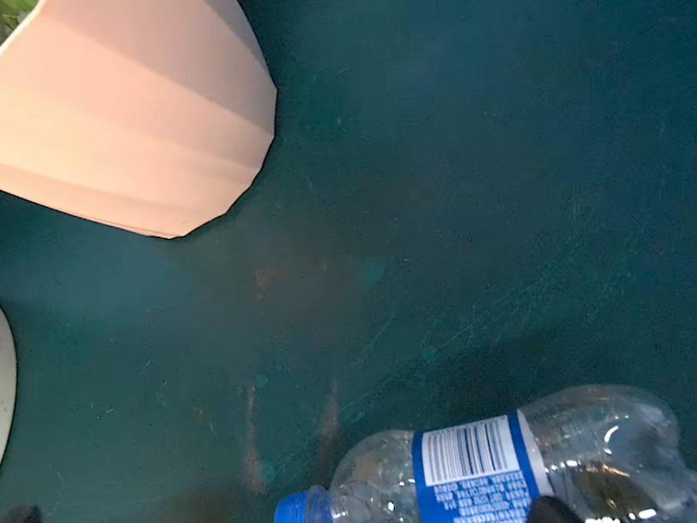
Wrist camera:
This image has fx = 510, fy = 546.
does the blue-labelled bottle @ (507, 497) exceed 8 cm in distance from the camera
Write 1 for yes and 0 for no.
1
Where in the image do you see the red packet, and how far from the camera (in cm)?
not visible
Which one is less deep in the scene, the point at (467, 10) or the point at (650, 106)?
the point at (650, 106)
